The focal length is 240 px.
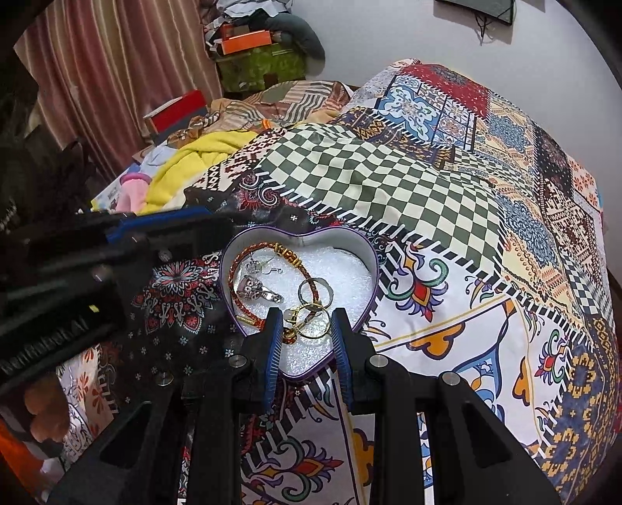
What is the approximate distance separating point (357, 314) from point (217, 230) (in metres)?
0.088

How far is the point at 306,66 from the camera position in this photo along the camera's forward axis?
51.02 inches

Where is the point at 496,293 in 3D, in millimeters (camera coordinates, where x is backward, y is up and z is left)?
(-130, -26, -139)

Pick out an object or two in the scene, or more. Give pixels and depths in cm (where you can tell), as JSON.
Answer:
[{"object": "red-and-gold braided cord bracelet", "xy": [248, 306]}, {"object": "purple-rimmed heart-shaped tin", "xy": [371, 248], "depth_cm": 14.9}, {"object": "patchwork bed", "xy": [485, 280], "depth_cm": 13.7}]

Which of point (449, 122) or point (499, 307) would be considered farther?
point (449, 122)

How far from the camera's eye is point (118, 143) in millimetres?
1053

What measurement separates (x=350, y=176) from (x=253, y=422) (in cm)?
21.4

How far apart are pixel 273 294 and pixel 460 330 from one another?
0.126 meters

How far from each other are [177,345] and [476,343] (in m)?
0.206

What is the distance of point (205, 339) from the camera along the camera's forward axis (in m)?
0.153

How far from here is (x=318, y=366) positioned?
0.117 metres

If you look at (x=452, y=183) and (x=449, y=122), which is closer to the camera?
(x=452, y=183)

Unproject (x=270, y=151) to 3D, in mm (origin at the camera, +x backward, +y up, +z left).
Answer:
(-228, 108, 33)

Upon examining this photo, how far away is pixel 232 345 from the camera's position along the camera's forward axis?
15.2cm

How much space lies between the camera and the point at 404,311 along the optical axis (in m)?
0.153

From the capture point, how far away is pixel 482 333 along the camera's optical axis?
0.401ft

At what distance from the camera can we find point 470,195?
183mm

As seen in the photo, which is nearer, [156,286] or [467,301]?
[467,301]
